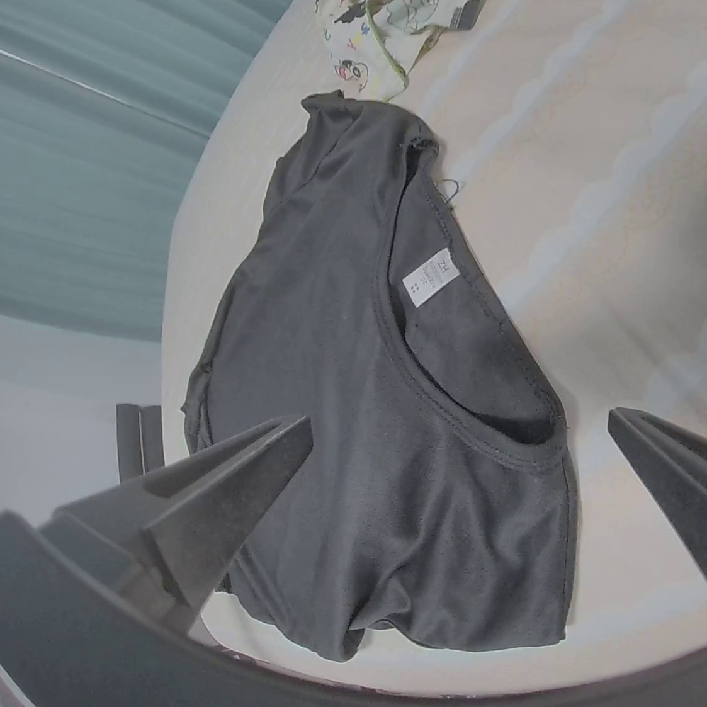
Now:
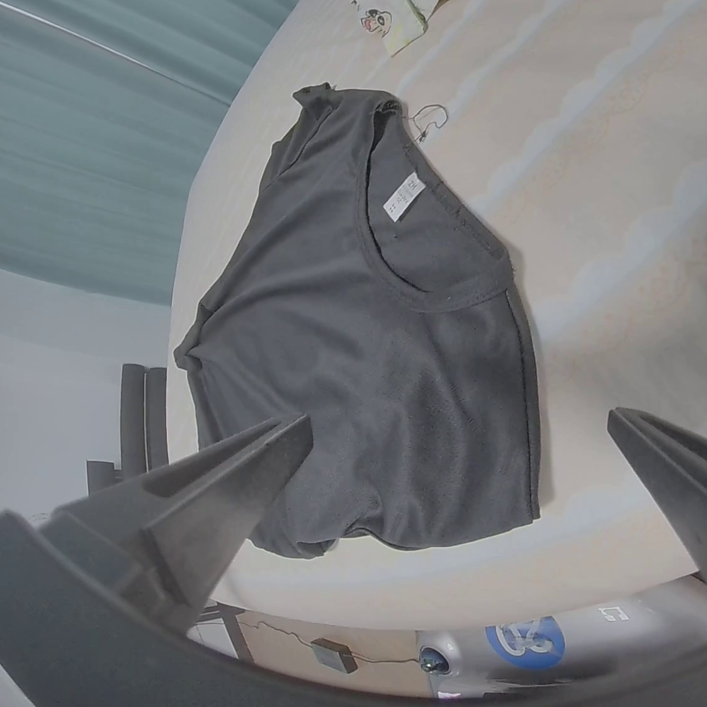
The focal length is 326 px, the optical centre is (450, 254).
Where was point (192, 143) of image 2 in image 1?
[175, 179]
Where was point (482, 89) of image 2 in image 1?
[480, 175]
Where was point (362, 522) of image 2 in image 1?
[389, 617]
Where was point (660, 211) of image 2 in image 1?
[691, 358]
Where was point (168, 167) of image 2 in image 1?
[152, 205]
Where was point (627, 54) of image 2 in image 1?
[653, 145]
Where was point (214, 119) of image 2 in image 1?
[195, 154]
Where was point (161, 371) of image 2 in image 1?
[156, 410]
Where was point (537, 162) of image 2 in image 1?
[552, 282]
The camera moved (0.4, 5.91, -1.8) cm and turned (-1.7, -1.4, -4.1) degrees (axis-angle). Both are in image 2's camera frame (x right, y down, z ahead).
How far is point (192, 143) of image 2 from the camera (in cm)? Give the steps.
Match in image 1: (175, 179)
Lens distortion: too large to triangulate
Depth by eye ~ 137.5 cm
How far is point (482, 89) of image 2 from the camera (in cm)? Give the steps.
Match in image 1: (480, 175)
Lens distortion: too large to triangulate
Depth by eye ~ 20.0 cm
